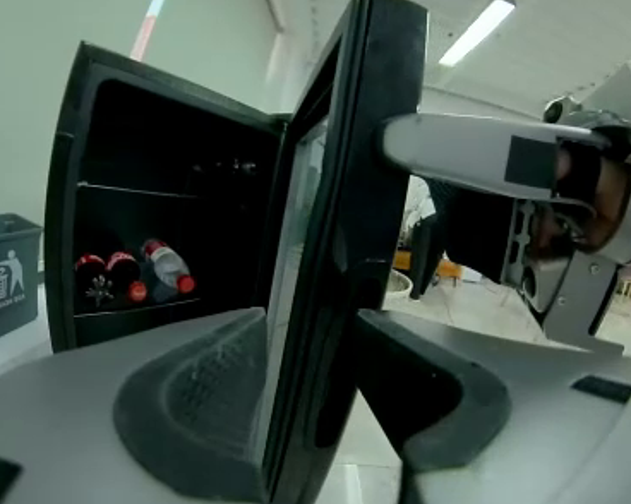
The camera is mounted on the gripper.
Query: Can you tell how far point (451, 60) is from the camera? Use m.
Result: About 2.066 metres from the camera.
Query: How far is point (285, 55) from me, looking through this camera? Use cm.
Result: About 221.5 centimetres.
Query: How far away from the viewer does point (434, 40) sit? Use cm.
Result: Roughly 218.3 centimetres.
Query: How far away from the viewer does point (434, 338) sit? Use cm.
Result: 7.8 centimetres from the camera.
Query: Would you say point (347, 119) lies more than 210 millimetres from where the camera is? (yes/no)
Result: no
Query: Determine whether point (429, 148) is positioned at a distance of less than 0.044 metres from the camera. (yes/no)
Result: no
